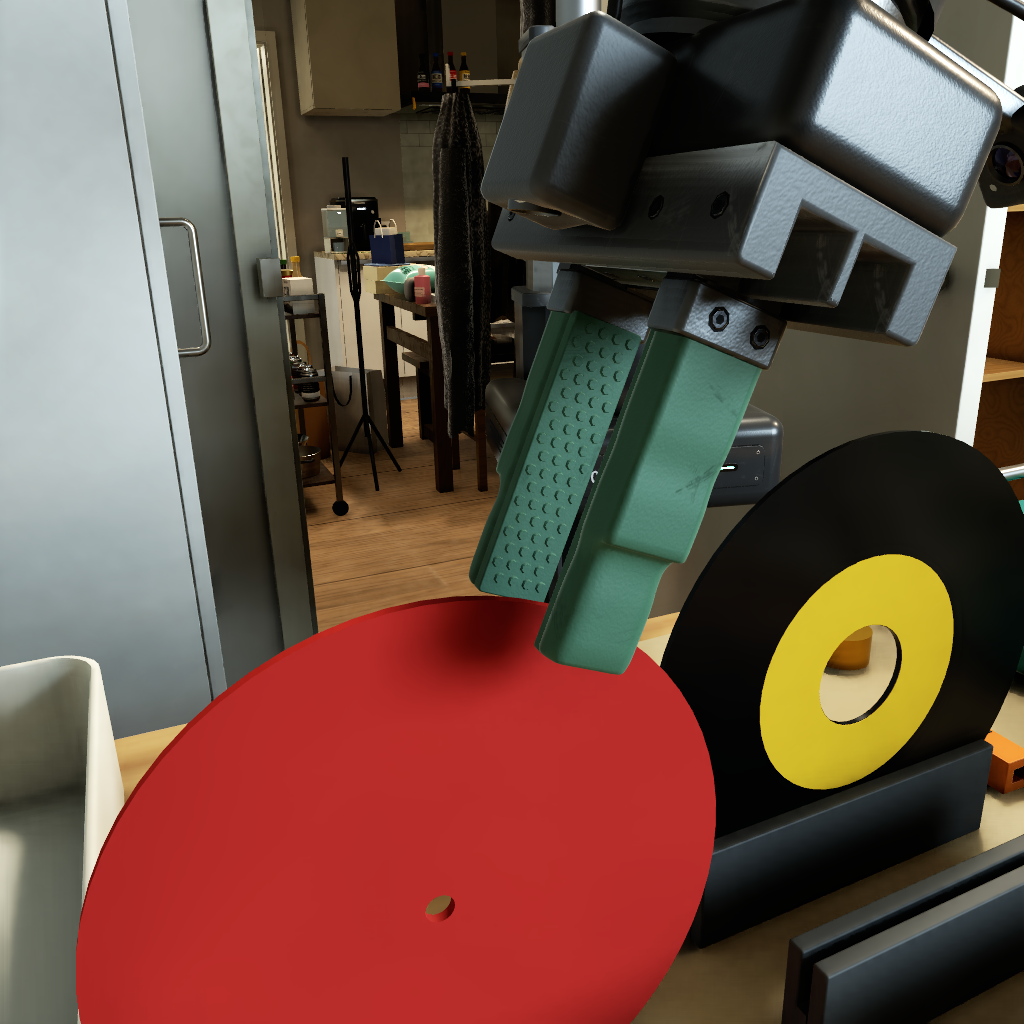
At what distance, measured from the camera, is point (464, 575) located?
9.238ft

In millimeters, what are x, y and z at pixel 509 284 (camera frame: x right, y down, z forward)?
(-7, -636, 2487)

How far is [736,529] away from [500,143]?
0.135 metres

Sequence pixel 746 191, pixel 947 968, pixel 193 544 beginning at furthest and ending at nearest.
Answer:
pixel 193 544 > pixel 947 968 > pixel 746 191

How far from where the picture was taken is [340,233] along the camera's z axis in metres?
5.057

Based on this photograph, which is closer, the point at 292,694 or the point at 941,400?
the point at 292,694

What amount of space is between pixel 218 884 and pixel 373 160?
5785 mm

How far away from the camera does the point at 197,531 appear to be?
1025mm

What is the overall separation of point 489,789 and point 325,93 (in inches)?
210.71

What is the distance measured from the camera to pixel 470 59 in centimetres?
526.9

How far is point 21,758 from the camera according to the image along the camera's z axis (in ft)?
1.313

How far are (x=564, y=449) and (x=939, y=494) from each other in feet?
0.505

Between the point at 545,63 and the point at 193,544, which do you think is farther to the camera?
the point at 193,544

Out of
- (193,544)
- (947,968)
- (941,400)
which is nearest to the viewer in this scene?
(947,968)

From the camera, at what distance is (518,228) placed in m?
0.228

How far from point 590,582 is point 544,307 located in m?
0.896

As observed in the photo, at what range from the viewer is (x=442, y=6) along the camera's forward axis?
5123mm

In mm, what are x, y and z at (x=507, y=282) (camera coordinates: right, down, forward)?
(-13, -639, 2477)

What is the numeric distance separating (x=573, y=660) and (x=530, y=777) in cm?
5.2

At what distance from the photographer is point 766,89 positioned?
0.485ft

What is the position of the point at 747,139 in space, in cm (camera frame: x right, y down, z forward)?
(4.0, -6.4, 15.2)

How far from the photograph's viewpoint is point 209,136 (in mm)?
1365

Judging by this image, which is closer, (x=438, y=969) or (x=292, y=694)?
(x=292, y=694)
